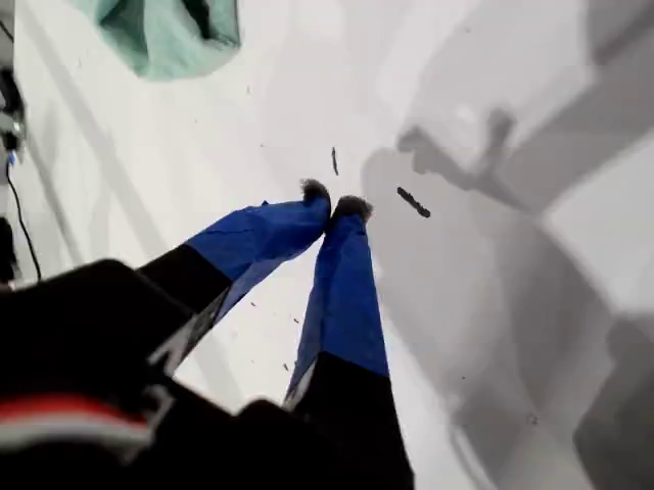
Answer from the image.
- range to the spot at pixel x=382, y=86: 6.8 in
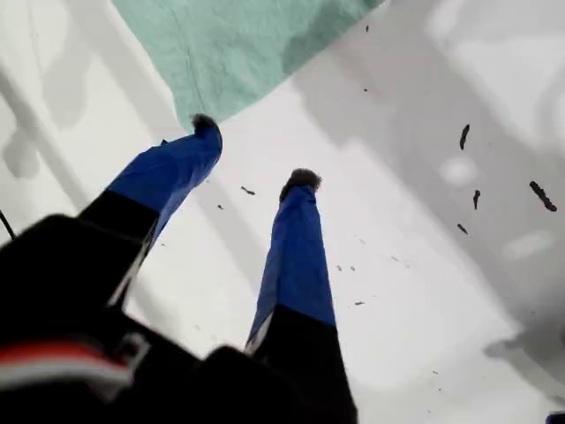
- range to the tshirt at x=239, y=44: 8.6 in
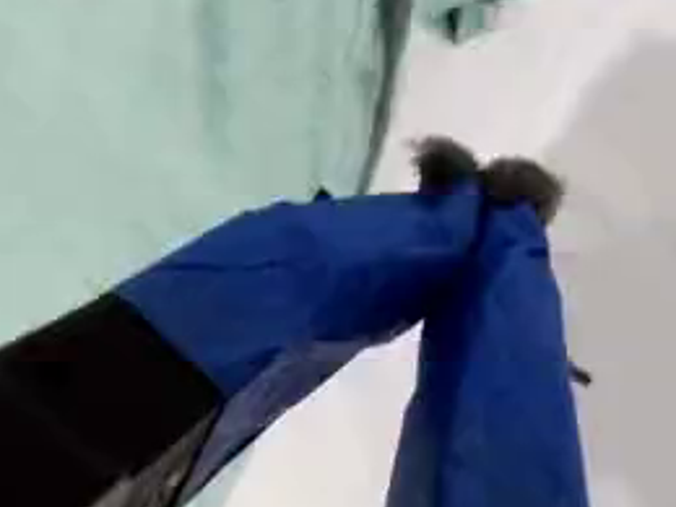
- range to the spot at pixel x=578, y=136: 10.1 in
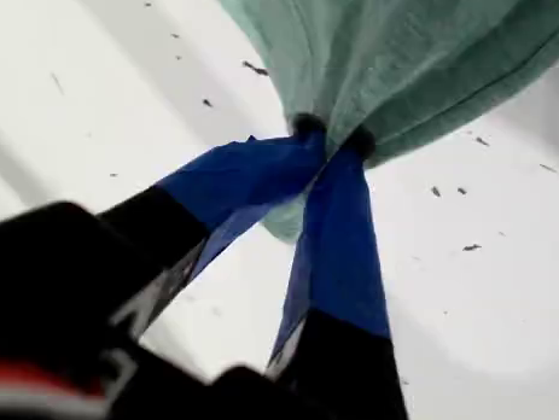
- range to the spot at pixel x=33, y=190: 12.0 in
